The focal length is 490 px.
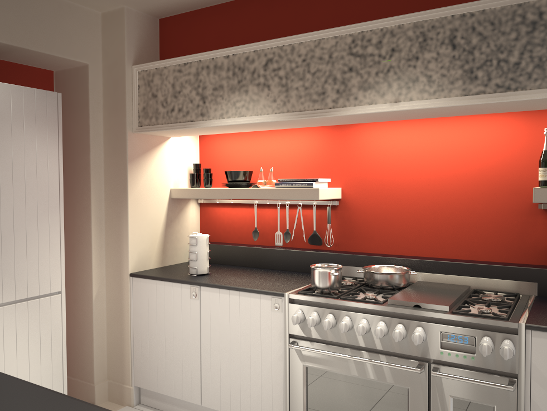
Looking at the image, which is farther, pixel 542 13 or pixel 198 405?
pixel 198 405

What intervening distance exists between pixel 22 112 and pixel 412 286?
2597mm

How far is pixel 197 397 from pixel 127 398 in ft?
2.27

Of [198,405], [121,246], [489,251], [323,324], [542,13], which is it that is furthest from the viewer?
[121,246]

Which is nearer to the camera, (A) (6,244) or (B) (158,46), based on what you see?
(A) (6,244)

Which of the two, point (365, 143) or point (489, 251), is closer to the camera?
point (489, 251)

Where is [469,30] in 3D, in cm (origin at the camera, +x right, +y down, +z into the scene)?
(98, -88, 248)

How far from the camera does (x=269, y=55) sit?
3.10 m

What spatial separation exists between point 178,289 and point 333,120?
1.59 m

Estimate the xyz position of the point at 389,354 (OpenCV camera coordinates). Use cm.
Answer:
(63, 81, 271)

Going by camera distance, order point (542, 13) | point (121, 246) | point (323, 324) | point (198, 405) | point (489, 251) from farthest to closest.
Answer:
point (121, 246)
point (198, 405)
point (489, 251)
point (323, 324)
point (542, 13)

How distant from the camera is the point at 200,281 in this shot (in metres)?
3.40

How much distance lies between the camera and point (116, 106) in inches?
147

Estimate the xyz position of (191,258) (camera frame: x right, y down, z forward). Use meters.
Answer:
(-0.60, 0.39, 3.62)

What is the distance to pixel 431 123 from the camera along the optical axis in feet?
10.9

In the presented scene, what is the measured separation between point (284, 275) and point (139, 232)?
1173mm

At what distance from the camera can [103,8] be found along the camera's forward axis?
371cm

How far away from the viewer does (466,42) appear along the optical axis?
2.49 metres

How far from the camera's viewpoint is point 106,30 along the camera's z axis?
3762mm

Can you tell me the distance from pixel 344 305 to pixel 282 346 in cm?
50

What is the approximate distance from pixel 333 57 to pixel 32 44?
2.04 m

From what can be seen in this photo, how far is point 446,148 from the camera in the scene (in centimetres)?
329

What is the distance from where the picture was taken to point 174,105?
3527mm
